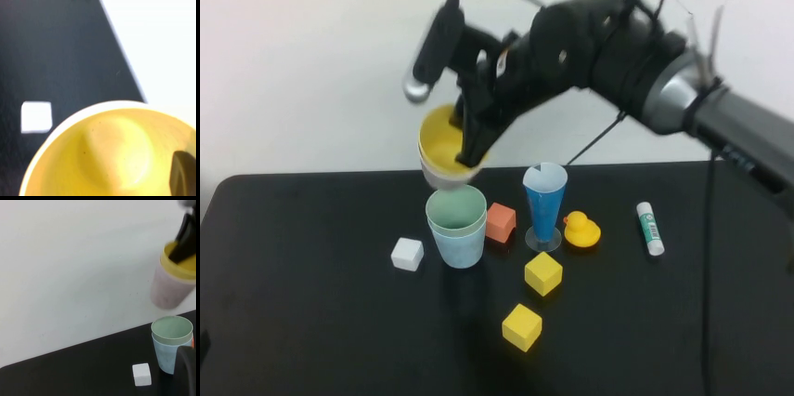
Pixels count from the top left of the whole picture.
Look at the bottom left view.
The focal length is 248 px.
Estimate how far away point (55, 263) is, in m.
0.570
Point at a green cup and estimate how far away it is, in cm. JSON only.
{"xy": [172, 330], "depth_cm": 53.9}
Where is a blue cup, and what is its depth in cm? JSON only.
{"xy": [165, 357], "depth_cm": 49.9}
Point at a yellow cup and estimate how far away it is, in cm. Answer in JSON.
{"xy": [189, 265], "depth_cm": 37.5}
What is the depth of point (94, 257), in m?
0.590
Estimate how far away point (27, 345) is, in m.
0.642
